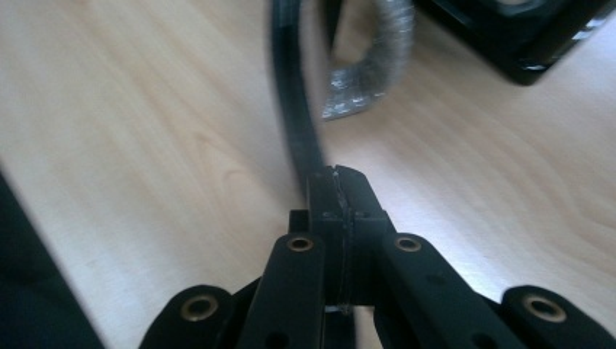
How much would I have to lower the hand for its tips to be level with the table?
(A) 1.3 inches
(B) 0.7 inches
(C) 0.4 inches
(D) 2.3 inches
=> (D)
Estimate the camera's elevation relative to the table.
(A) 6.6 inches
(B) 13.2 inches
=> (A)
